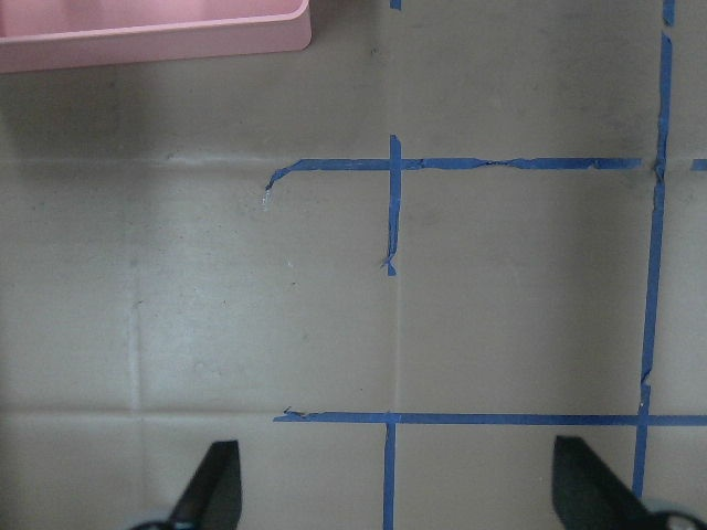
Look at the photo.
i need the depth for the surface at (657, 363)
Measure in m. Leave out the unit.
Answer:
0.48
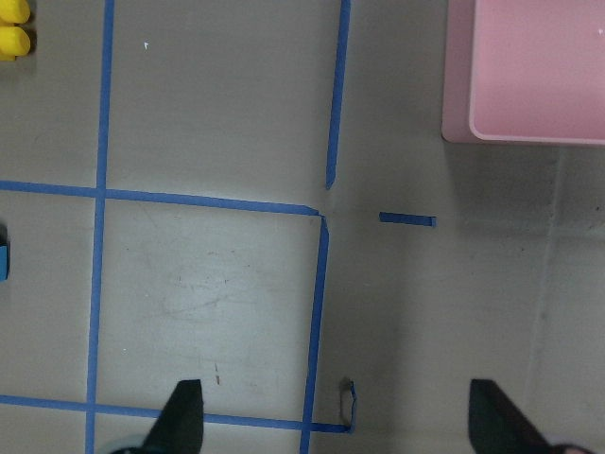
i need the depth for the surface at (570, 272)
Measure in m. Leave out the unit.
Answer:
0.48
